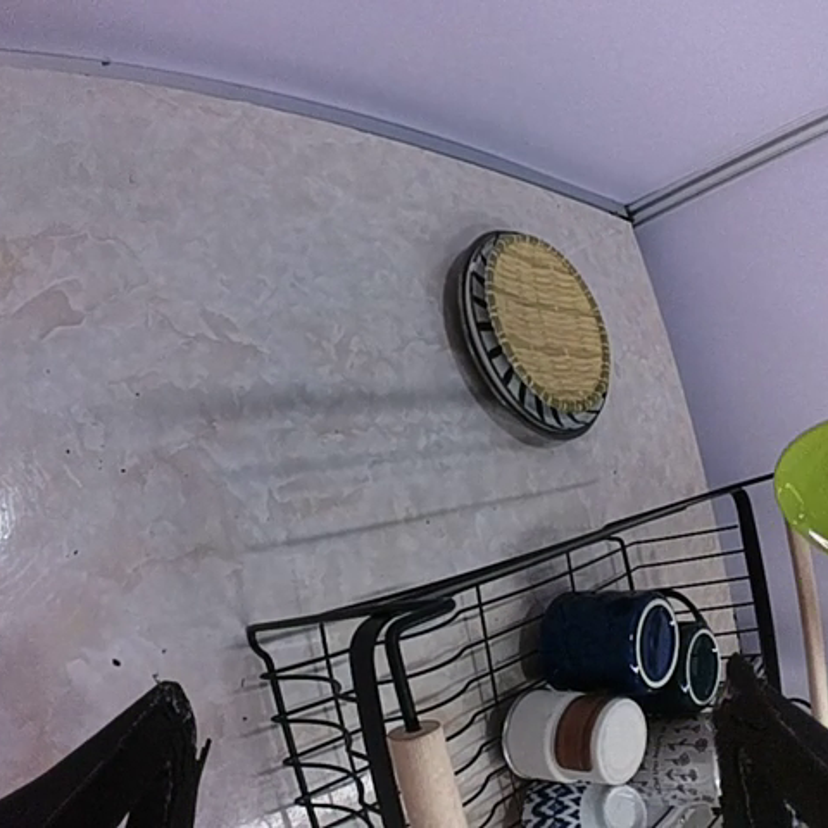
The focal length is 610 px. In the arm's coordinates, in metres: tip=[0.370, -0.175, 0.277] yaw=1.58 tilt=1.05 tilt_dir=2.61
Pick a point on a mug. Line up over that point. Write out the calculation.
Mug: at (606, 642)
Where the gripper would land: (120, 652)
Error right in the image ≈ 0.316 m
Error up in the image ≈ 0.010 m
Image right, in the arm's axes = (cos(yaw), sin(yaw)) = (cos(1.58), sin(1.58)) = (-0.009, 1.000)
Image up, in the arm's axes = (-sin(yaw), cos(yaw)) = (-1.000, -0.009)
Move = error right * image right + error up * image up = 0.316 * (-0.009, 1.000) + 0.010 * (-1.000, -0.009) = (-0.013, 0.316) m
Target = tip + move = (0.370, -0.175) + (-0.013, 0.316) = (0.357, 0.141) m
Length of the move = sqrt((-0.013)^2 + 0.316^2) = 0.316 m
Already lined up (within 0.02 m)? 0.316 >= 0.02, so no
